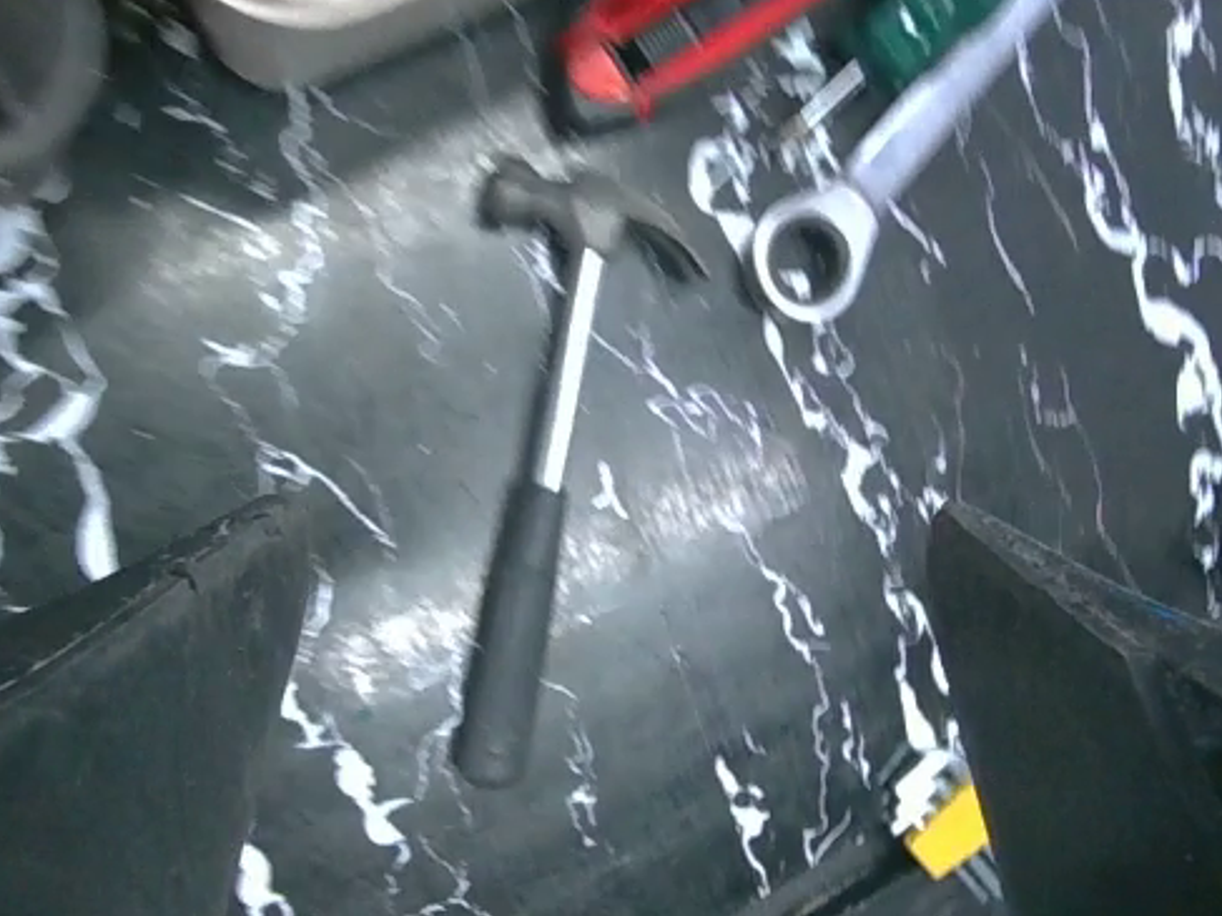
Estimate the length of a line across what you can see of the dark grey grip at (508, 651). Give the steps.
True size ≈ 8.0 cm
Endpoints: (484, 787), (538, 485)
Size in the image = √((538 − 484)² + (787 − 485)²) = 307 px
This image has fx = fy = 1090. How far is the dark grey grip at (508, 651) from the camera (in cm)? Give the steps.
Distance = focal length × true size ÷ size in the image = 1090 × 8.0 ÷ 307 = 28.4 cm
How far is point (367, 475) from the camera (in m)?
0.286
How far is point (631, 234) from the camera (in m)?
0.314
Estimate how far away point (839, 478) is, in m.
0.336
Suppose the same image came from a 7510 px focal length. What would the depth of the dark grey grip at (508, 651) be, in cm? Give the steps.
Distance = focal length × true size ÷ size in the image = 7510 × 8.0 ÷ 307 = 195.7 cm
